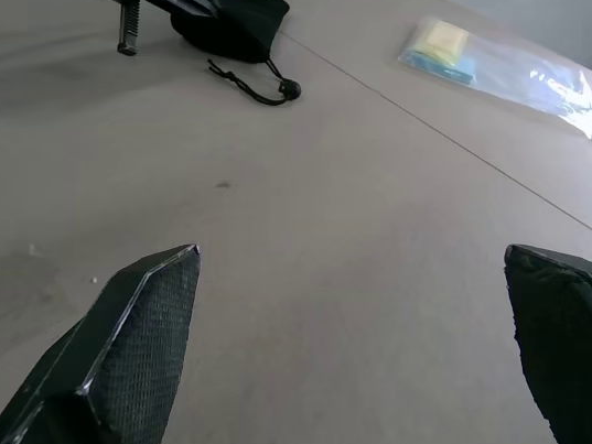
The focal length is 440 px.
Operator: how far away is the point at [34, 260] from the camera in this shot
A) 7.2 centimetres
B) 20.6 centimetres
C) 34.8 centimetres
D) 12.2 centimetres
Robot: B
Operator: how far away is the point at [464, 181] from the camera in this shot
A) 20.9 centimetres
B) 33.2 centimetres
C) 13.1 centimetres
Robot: B
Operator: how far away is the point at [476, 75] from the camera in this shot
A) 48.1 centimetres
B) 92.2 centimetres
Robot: A
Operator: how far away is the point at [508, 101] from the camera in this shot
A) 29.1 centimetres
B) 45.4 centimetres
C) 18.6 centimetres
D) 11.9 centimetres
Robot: B
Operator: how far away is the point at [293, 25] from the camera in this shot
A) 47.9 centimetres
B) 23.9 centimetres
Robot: A
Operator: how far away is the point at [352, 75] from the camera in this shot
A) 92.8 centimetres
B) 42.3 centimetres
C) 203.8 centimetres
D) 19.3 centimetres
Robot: B
